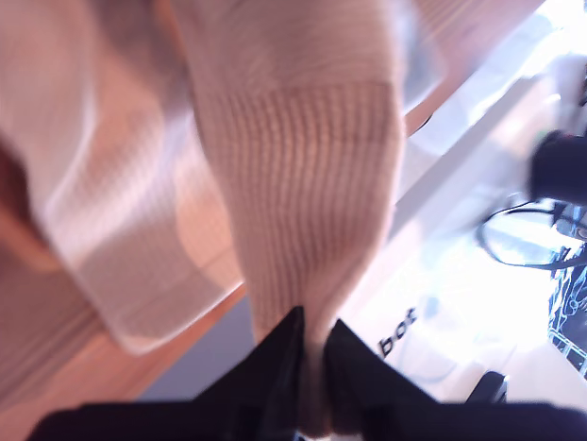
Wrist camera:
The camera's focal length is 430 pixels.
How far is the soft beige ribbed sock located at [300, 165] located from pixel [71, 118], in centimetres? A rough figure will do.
Roughly 8 centimetres in a straight line.

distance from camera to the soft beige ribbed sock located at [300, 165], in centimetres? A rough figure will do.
14 centimetres.

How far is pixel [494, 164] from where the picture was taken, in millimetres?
It's roughly 355 millimetres from the lens.

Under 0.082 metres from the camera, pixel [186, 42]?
nope

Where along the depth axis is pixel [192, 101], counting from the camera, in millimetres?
Pixel [192, 101] sits about 157 millimetres away.

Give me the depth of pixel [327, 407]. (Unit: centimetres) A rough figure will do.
Pixel [327, 407] sits about 10 centimetres away.

